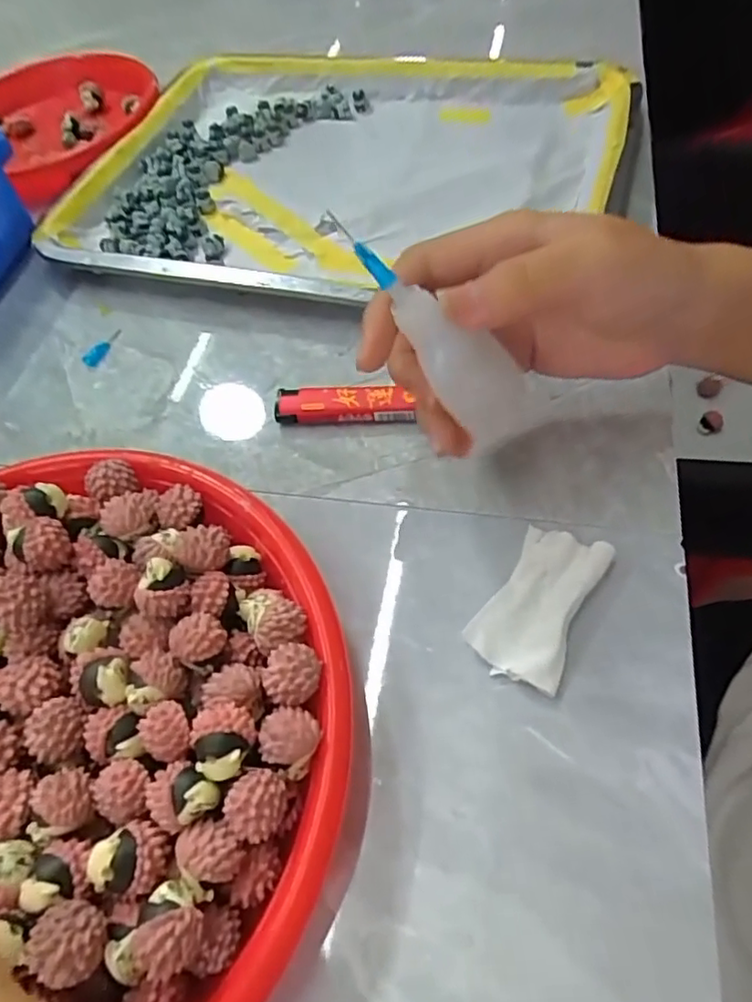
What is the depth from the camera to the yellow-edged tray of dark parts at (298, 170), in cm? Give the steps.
Edge pixels: (63, 197), (623, 208)
Real size parallel to the image plane ≈ 36.3 cm
Apparent size = sqrt((623 - 63)^2 + (208 - 197)^2) = 560 px
Focal length ≈ 600 px
Distance = focal length * real size / apparent size = 600 * 36.3 / 560 = 38.9 cm
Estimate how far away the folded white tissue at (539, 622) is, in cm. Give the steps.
Edge pixels: (565, 531), (502, 675)
Real size parallel to the image plane ≈ 6.1 cm
Apparent size = sqrt((565 - 502)^2 + (675 - 531)^2) = 157 px
Distance = focal length * real size / apparent size = 600 * 6.1 / 157 = 23.3 cm
